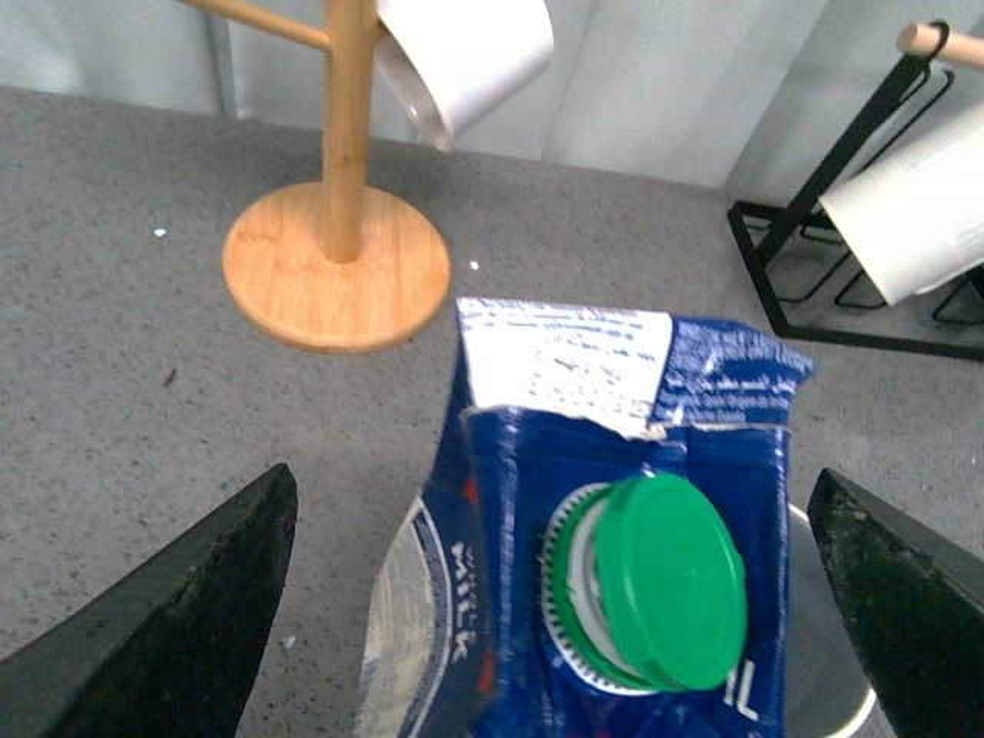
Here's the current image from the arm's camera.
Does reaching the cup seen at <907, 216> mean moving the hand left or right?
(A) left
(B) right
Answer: (B) right
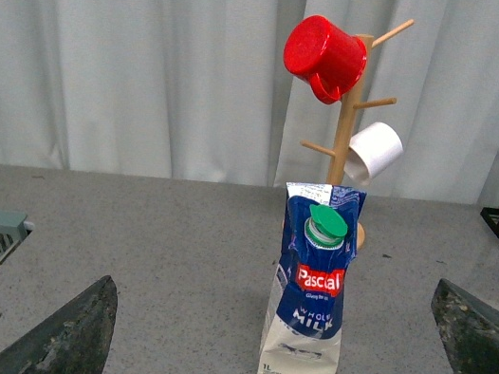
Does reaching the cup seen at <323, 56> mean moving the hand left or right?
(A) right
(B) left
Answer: (A) right
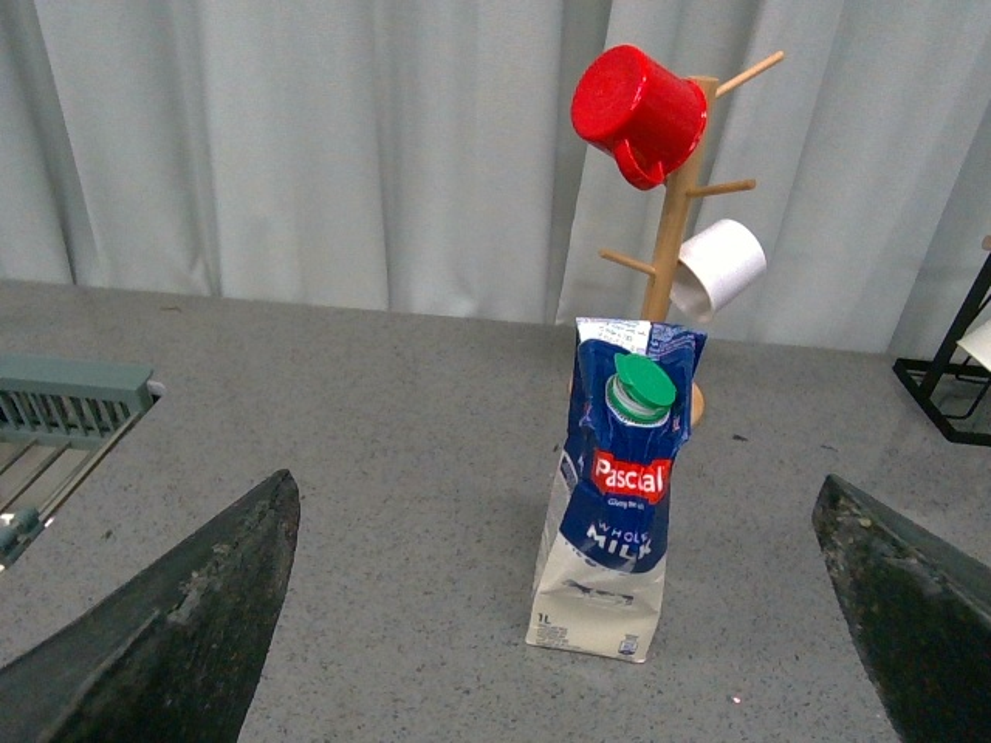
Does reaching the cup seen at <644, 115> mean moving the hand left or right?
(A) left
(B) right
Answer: (B) right
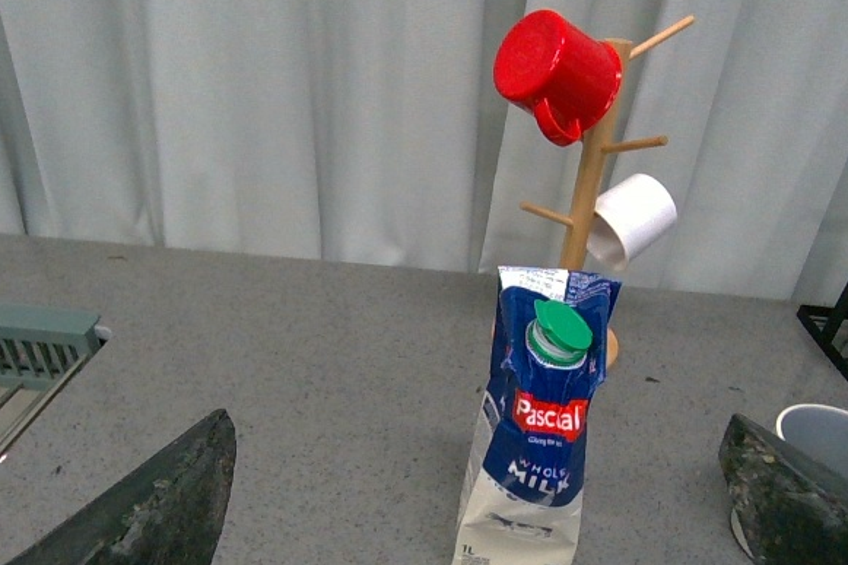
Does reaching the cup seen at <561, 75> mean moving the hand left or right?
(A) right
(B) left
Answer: (A) right
